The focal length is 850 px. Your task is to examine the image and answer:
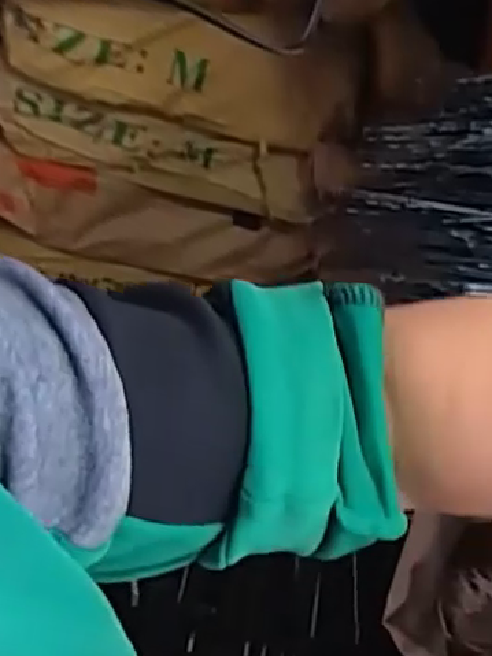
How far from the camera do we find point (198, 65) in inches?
46.70

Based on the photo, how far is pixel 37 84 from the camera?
4.257 feet

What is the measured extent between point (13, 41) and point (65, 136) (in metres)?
0.153

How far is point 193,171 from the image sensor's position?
133.6 cm

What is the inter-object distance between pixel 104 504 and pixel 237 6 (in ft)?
3.267

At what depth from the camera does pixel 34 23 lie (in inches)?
48.17

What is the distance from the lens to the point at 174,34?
1.142 m

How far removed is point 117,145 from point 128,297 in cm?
110.3

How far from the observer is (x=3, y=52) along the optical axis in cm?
129.3

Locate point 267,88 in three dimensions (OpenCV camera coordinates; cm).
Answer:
(3.5, -30.2, 117.9)

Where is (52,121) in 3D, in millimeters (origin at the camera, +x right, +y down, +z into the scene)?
(-269, -285, 1348)

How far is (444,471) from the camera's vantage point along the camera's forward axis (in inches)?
11.44

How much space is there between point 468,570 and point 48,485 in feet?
2.209

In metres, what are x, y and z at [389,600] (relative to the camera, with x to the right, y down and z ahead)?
(0.150, 0.288, 0.853)

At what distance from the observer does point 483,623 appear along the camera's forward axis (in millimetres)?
851

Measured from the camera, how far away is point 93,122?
4.400 feet
